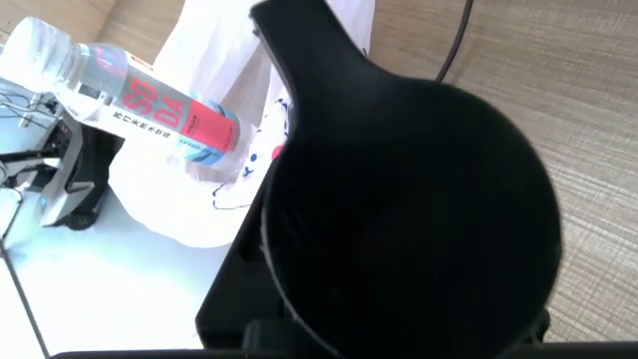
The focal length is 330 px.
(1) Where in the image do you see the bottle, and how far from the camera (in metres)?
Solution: (150, 110), 0.2 m
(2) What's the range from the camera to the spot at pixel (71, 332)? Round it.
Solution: 1.5 m.
